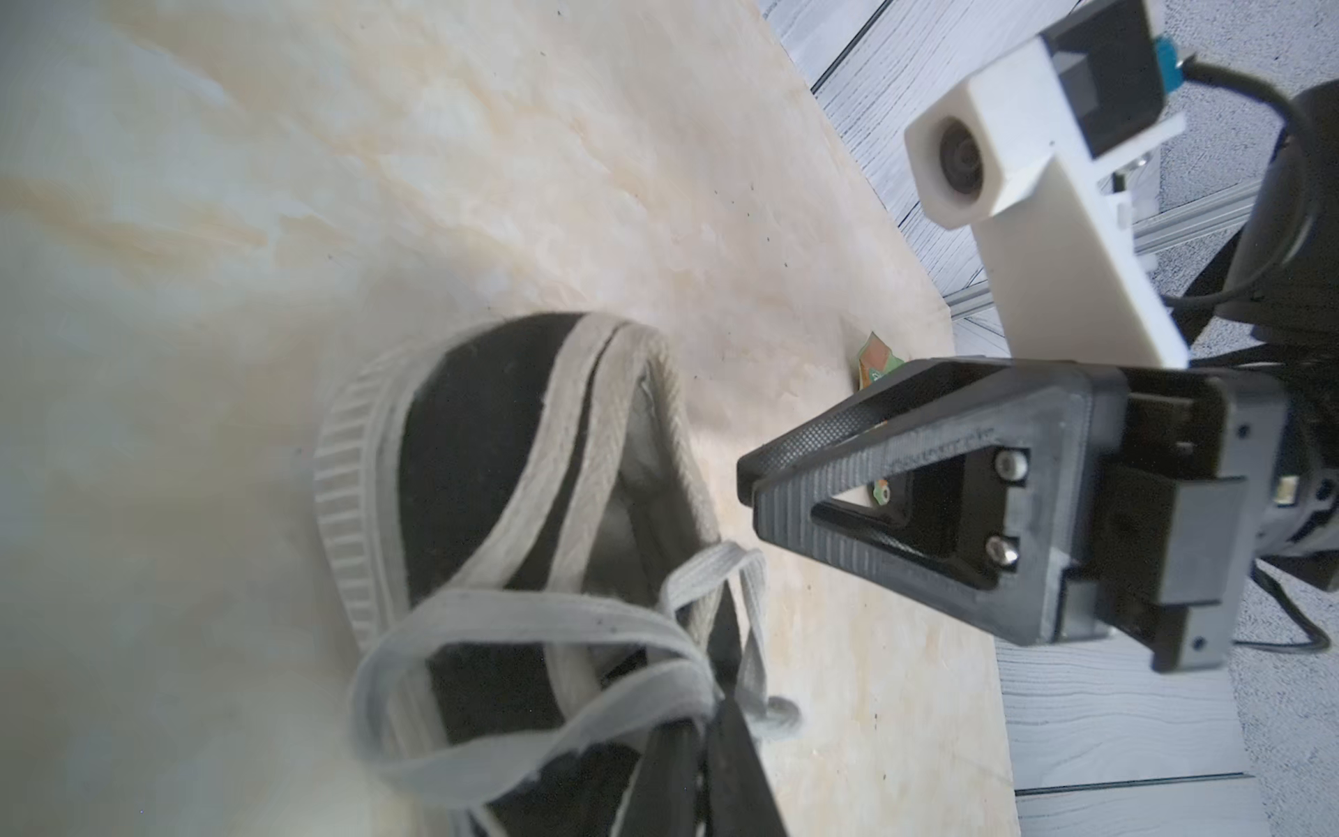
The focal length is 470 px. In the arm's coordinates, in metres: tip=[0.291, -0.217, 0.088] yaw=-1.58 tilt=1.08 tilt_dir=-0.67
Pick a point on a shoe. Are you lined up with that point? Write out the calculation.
Shoe: at (532, 562)
Spot straight below the gripper: (503, 673)
Gap right in the picture: about -0.036 m (as if seen from straight overhead; perspective puts the point's pixel right of the landing spot)
Gap up in the picture: about 0.025 m
Picture right, in the arm's axes = (cos(yaw), sin(yaw)) = (cos(-1.58), sin(-1.58)) = (-0.009, -1.000)
Picture up, in the arm's axes = (-sin(yaw), cos(yaw)) = (1.000, -0.009)
Move = gap right * picture right + gap up * picture up = -0.036 * (-0.009, -1.000) + 0.025 * (1.000, -0.009) = (0.025, 0.036) m
Target = tip + move = (0.291, -0.217) + (0.025, 0.036) = (0.316, -0.181) m
Distance to move = sqrt(0.025^2 + 0.036^2) = 0.044 m
Lined up (within 0.02 m)? 0.044 >= 0.02, so no
